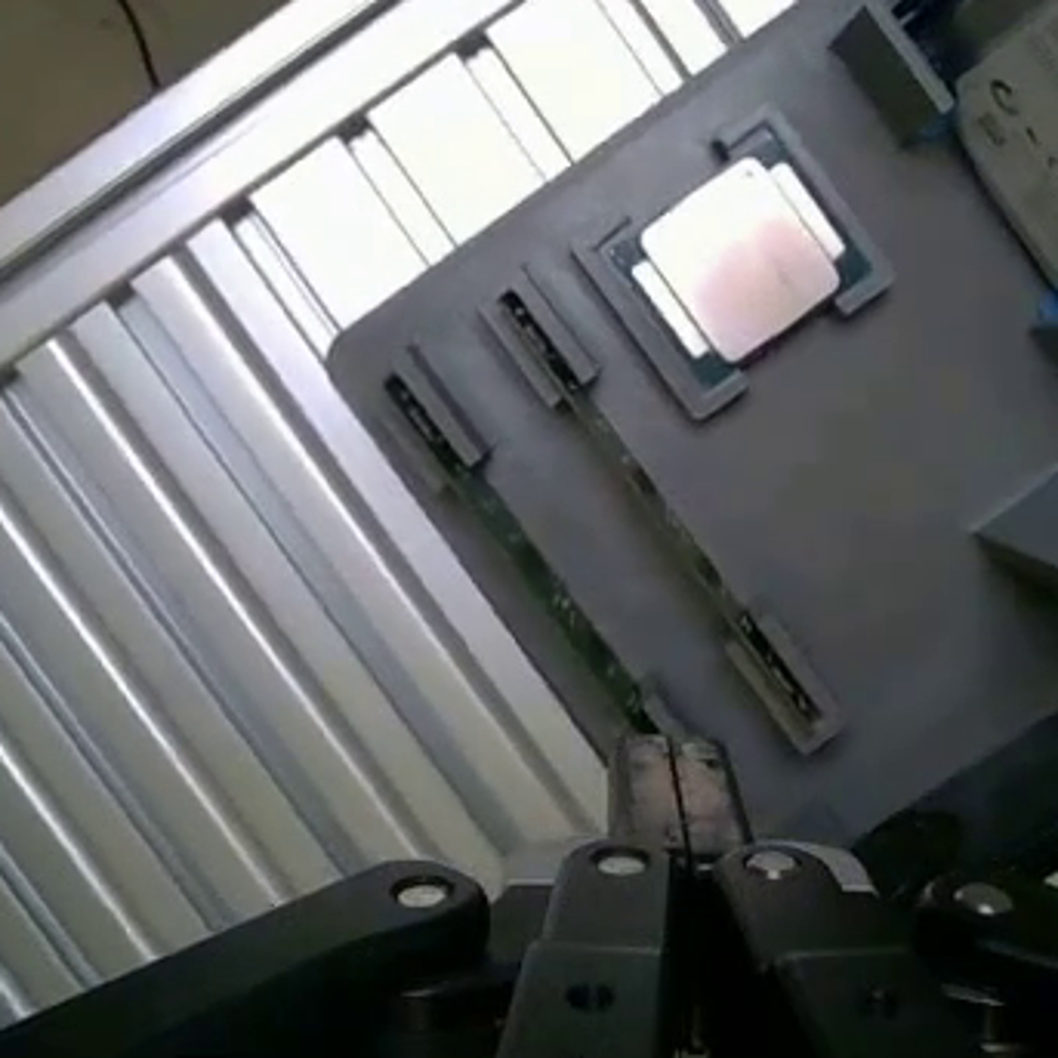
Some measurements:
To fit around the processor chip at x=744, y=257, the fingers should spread 49 mm.
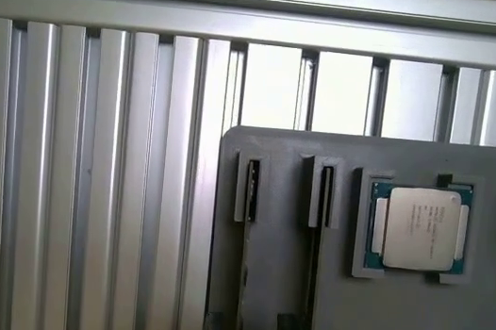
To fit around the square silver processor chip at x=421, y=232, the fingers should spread 38 mm.
